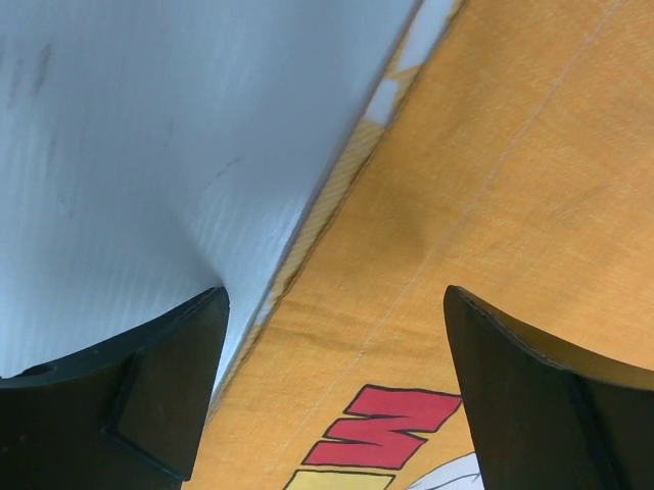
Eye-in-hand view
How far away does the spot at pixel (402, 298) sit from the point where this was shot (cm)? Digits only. 17.0
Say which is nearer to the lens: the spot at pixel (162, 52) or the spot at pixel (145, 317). spot at pixel (162, 52)
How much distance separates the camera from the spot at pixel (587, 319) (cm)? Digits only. 21.3
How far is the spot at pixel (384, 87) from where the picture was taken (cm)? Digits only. 11.8
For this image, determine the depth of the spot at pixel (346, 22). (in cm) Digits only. 10.6
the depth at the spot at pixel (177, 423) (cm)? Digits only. 10.4
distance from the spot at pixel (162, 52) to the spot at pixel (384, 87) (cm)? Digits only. 6.1
